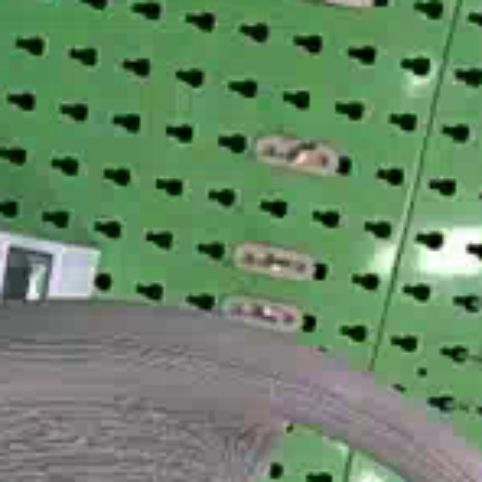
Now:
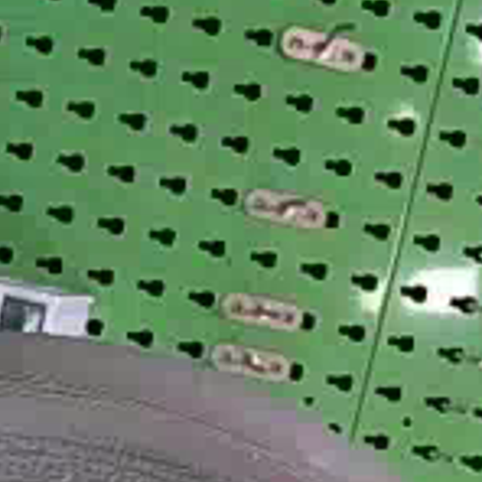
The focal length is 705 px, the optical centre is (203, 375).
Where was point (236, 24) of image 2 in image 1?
out of view
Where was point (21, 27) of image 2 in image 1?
out of view
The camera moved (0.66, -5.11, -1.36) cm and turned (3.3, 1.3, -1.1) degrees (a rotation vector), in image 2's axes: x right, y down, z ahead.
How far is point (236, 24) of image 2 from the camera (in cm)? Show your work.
Match in image 1: out of view, so can't triangulate
Depth by eye ≈ 63.0 cm
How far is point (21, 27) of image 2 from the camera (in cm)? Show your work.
Match in image 1: out of view, so can't triangulate
Depth by eye ≈ 63.6 cm
